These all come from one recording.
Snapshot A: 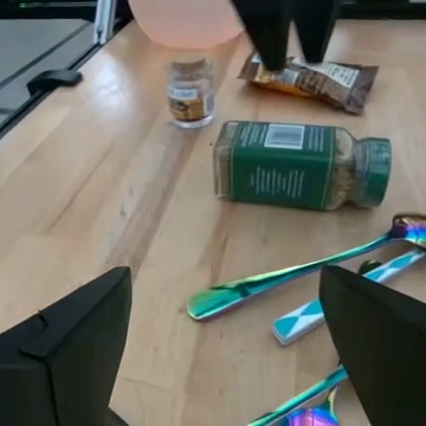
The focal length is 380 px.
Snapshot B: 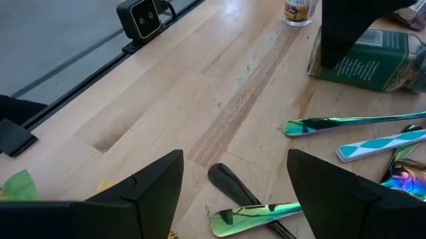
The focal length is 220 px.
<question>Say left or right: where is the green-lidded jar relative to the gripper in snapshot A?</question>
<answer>right</answer>
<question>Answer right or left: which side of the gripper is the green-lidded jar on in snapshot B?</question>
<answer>right</answer>
